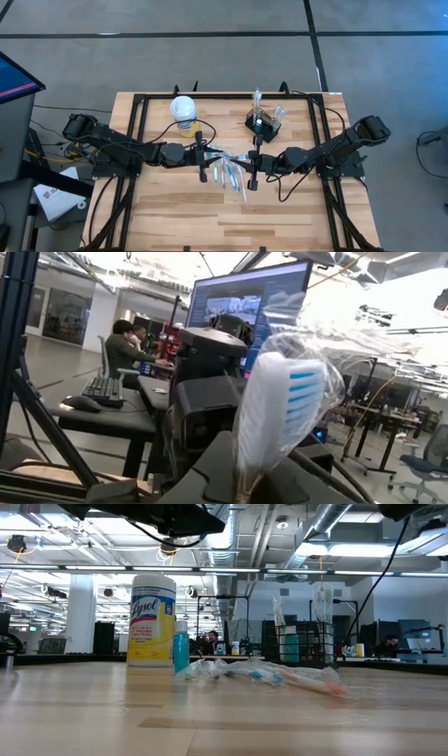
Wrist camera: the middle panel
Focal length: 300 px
Measure the blue-bristled brush at pixel (282, 411) to pixel (52, 318), straight line. Answer in centimetres. A rough figure will do. Return JSON.
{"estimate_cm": 569}

Measure pixel (18, 320) to pixel (391, 440), straight line. Answer in centimetres. A rough figure will do. Return JSON.
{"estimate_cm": 529}

Measure pixel (71, 352) to pixel (20, 369), straight line. Answer in centimetres. A rough figure will do. Return JSON.
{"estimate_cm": 511}

